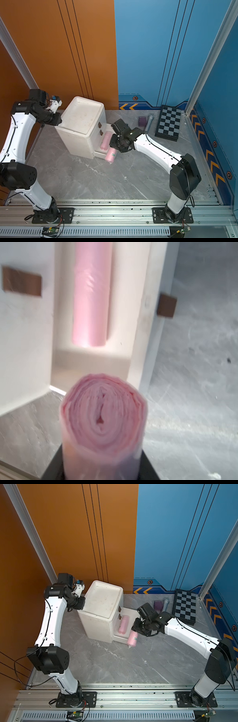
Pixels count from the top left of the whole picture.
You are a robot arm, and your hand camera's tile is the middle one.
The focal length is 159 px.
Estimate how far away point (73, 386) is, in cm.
7.8
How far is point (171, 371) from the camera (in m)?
0.215
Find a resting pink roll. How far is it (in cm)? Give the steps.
Location: (92, 291)
Endpoints: (74, 288), (110, 289)
Span in the image = sqrt((110 - 74)^2 + (289 - 288)^2) = 36 px
Physical span ≈ 4.6 cm
Distance from the camera = focal length * physical span / span in the image = 159 * 4.6 / 36 = 20.3 cm
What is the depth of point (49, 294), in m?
0.192
